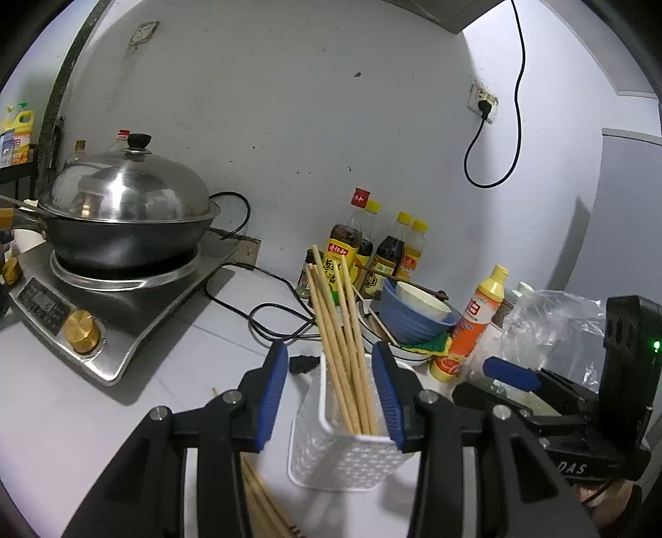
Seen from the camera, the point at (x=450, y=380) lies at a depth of 16.5 in.
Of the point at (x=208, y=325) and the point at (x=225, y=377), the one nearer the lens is the point at (x=225, y=377).
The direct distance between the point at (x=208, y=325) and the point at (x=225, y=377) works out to 4.4 in.
